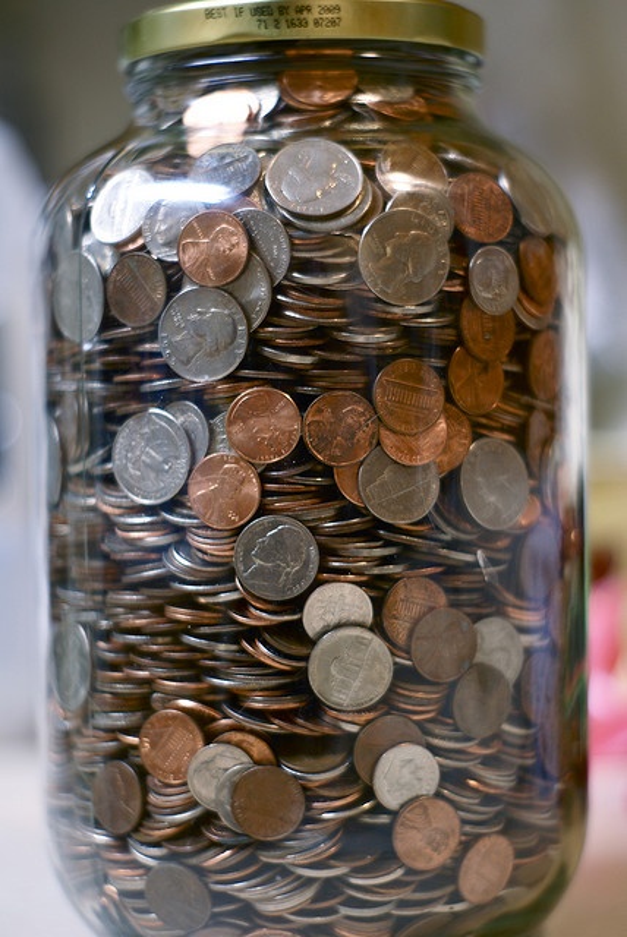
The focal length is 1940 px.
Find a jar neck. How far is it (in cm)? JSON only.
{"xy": [320, 59], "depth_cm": 50.7}
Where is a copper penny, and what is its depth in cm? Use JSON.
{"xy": [262, 425], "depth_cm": 48.5}
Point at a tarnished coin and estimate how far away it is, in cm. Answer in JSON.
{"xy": [151, 457], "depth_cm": 49.9}
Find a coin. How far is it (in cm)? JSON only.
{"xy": [276, 558], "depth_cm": 48.6}
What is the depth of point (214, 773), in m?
0.491
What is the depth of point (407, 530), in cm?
49.3
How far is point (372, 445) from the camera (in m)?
0.489
